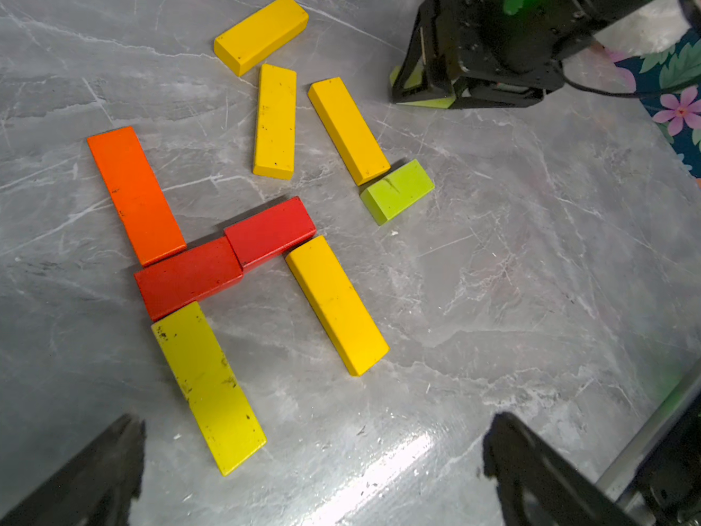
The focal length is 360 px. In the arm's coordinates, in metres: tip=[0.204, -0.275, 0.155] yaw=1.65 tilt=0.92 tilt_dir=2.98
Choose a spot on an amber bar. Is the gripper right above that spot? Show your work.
Amber bar: at (336, 303)
Spot straight below the gripper: (255, 412)
Offset right in the picture ≈ 0.049 m
Offset up in the picture ≈ 0.063 m
Picture right, in the arm's axes = (cos(yaw), sin(yaw)) = (cos(1.65), sin(1.65)) = (-0.079, 0.997)
Picture up, in the arm's axes = (-sin(yaw), cos(yaw)) = (-0.997, -0.079)
Move = offset right × picture right + offset up × picture up = 0.049 × (-0.079, 0.997) + 0.063 × (-0.997, -0.079) = (-0.067, 0.044) m
Target = tip + move = (0.204, -0.275) + (-0.067, 0.044) = (0.137, -0.231) m
Length of the move = √((-0.067)² + 0.044²) = 0.080 m
Lined up (within 0.02 m)? 0.080 ≥ 0.02, so no
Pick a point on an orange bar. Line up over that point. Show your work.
Orange bar: at (135, 196)
Spot straight below the gripper: (255, 412)
Offset right in the picture ≈ -0.087 m
Offset up in the picture ≈ 0.118 m
Picture right, in the arm's axes = (cos(yaw), sin(yaw)) = (cos(1.65), sin(1.65)) = (-0.079, 0.997)
Picture up, in the arm's axes = (-sin(yaw), cos(yaw)) = (-0.997, -0.079)
Move = offset right × picture right + offset up × picture up = -0.087 × (-0.079, 0.997) + 0.118 × (-0.997, -0.079) = (-0.111, -0.096) m
Target = tip + move = (0.204, -0.275) + (-0.111, -0.096) = (0.093, -0.371) m
Length of the move = √((-0.111)² + (-0.096)²) = 0.147 m
Lined up to begin with (within 0.02 m)? 0.147 ≥ 0.02, so no
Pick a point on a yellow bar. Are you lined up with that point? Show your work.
Yellow bar: at (209, 388)
Spot straight below the gripper: (255, 412)
Offset right in the picture ≈ -0.028 m
Offset up in the picture ≈ 0.012 m
Picture right, in the arm's axes = (cos(yaw), sin(yaw)) = (cos(1.65), sin(1.65)) = (-0.079, 0.997)
Picture up, in the arm's axes = (-sin(yaw), cos(yaw)) = (-0.997, -0.079)
Move = offset right × picture right + offset up × picture up = -0.028 × (-0.079, 0.997) + 0.012 × (-0.997, -0.079) = (-0.010, -0.029) m
Target = tip + move = (0.204, -0.275) + (-0.010, -0.029) = (0.194, -0.304) m
Length of the move = √((-0.010)² + (-0.029)²) = 0.031 m
Lined up (within 0.02 m)? 0.031 ≥ 0.02, so no
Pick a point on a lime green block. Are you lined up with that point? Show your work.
Lime green block: at (397, 190)
Spot straight below the gripper: (255, 412)
Offset right in the picture ≈ 0.102 m
Offset up in the picture ≈ 0.153 m
Picture right, in the arm's axes = (cos(yaw), sin(yaw)) = (cos(1.65), sin(1.65)) = (-0.079, 0.997)
Picture up, in the arm's axes = (-sin(yaw), cos(yaw)) = (-0.997, -0.079)
Move = offset right × picture right + offset up × picture up = 0.102 × (-0.079, 0.997) + 0.153 × (-0.997, -0.079) = (-0.161, 0.090) m
Target = tip + move = (0.204, -0.275) + (-0.161, 0.090) = (0.043, -0.185) m
Length of the move = √((-0.161)² + 0.090²) = 0.184 m
Lined up (within 0.02 m)? 0.184 ≥ 0.02, so no
